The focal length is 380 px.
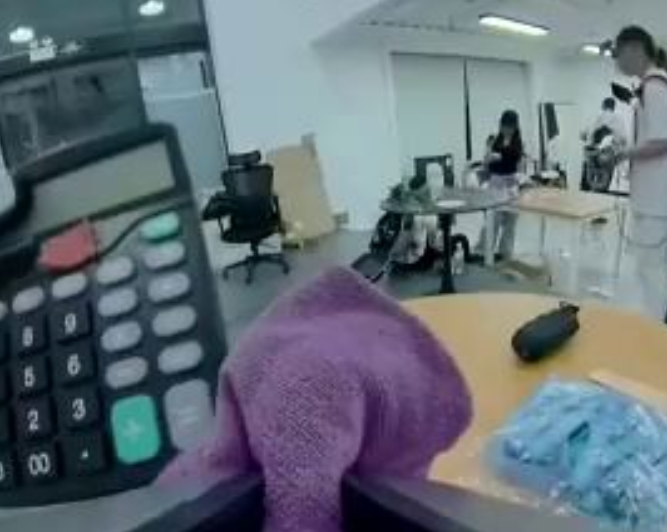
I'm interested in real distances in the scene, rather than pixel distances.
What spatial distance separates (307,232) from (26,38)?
3.915 m

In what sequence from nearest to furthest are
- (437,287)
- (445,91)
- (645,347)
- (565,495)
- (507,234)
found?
(565,495)
(645,347)
(437,287)
(507,234)
(445,91)

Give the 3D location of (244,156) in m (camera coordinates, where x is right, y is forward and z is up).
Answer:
(-0.866, 3.575, 1.079)

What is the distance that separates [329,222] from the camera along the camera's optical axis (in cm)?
466.6

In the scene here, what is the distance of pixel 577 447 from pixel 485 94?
6.654 m

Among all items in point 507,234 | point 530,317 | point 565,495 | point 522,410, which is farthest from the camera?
point 507,234

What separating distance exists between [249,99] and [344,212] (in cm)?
186.8

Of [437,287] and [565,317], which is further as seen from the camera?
[437,287]

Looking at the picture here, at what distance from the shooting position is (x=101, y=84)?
3.531 m

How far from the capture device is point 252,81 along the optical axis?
160.62 inches

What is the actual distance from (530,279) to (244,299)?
2295 mm

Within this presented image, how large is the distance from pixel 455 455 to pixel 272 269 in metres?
3.336

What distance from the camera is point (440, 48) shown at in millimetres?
5116

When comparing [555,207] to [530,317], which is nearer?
[530,317]

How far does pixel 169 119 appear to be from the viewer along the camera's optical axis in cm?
398.7

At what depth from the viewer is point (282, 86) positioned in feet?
13.951

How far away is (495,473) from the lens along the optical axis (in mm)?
385

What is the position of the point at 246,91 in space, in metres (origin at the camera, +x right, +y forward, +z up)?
(-0.978, 4.085, 2.023)

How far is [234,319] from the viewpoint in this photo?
2.655 meters

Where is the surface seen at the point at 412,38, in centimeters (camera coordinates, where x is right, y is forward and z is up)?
(113.8, 487.7, 320.2)

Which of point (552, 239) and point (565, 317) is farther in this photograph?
point (552, 239)

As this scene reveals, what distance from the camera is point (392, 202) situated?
237.9 cm

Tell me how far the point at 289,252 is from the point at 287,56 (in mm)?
2358
